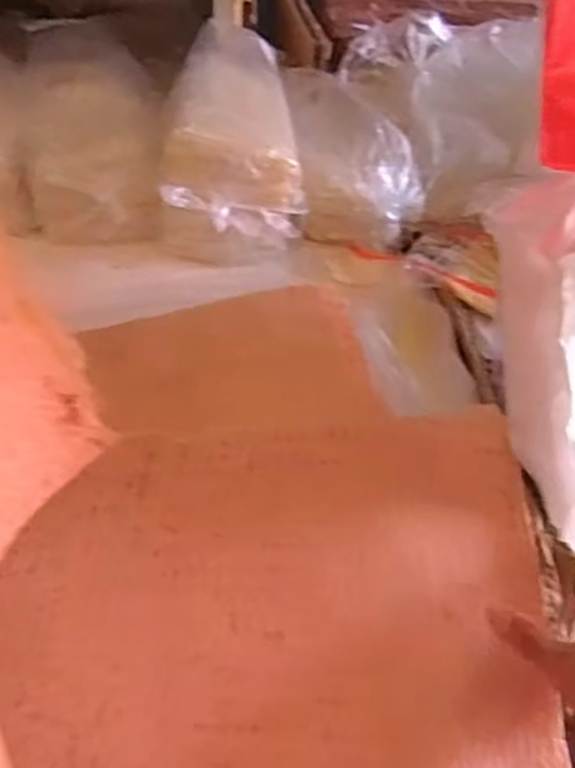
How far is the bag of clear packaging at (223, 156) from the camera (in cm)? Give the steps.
Endpoints: (229, 23), (228, 264)
Actual size ≈ 26.8 cm
Size in pixels = √((229 - 228)² + (264 - 23)²) = 241 px
Focal length ≈ 780 px
Depth = focal length · actual size / size in pixels = 780 · 26.8 / 241 = 86.7 cm
